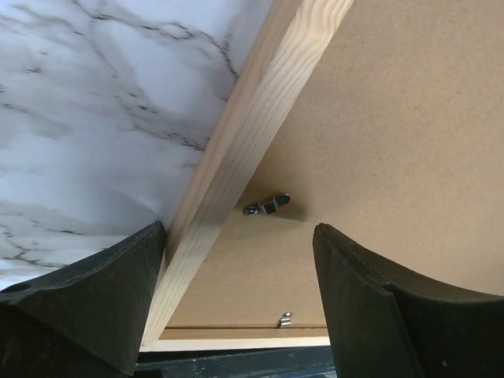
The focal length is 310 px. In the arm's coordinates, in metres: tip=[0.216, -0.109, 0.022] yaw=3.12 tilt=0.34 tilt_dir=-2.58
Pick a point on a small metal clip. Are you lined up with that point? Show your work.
Small metal clip: pixel (268, 208)
Going straight down, the gripper lands at: (237, 221)
Offset right in the picture ~ 0.016 m
Offset up in the picture ~ 0.006 m
Picture right, in the arm's axes = (cos(yaw), sin(yaw)) = (cos(3.12), sin(3.12)) = (-1.000, 0.022)
Picture up, in the arm's axes = (-sin(yaw), cos(yaw)) = (-0.022, -1.000)
Move = offset right * picture right + offset up * picture up = 0.016 * (-1.000, 0.022) + 0.006 * (-0.022, -1.000) = (-0.016, -0.006) m
Goal = tip + move = (0.216, -0.109) + (-0.016, -0.006) = (0.200, -0.115) m
Length of the move = sqrt((-0.016)**2 + (-0.006)**2) = 0.017 m
Lined up (within 0.02 m)? 0.017 < 0.02, so yes
